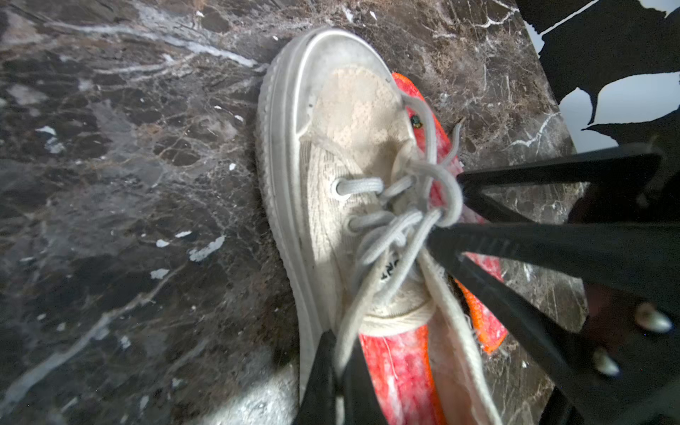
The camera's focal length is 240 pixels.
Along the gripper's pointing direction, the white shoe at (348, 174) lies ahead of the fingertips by 4 cm.
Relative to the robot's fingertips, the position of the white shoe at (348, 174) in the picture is higher.
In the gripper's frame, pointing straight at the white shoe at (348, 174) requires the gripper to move up.
